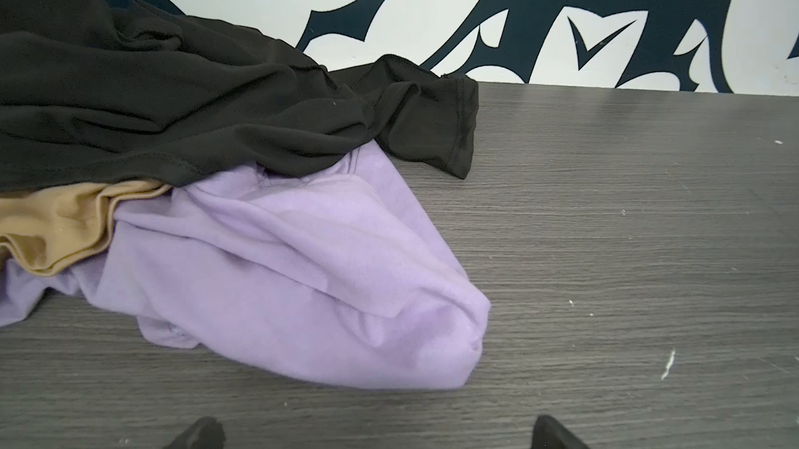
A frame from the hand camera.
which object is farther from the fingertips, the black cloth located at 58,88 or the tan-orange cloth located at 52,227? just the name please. the black cloth
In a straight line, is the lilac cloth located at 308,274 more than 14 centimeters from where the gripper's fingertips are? no
